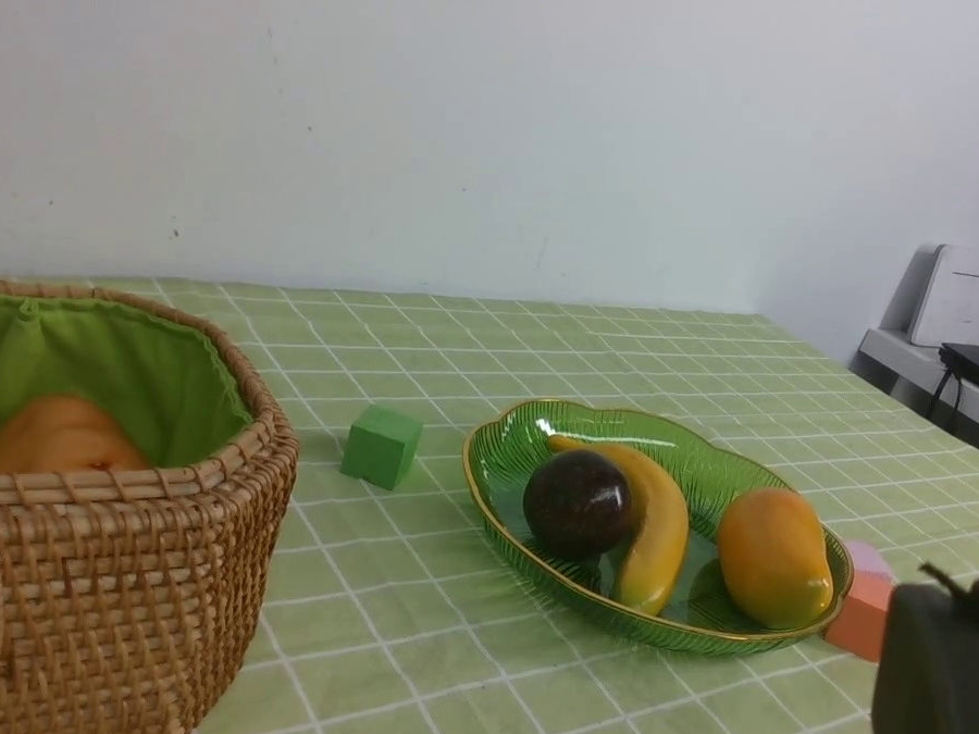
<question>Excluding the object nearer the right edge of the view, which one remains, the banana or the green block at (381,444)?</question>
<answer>The green block.</answer>
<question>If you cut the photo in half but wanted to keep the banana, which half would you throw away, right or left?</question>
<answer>Left.</answer>
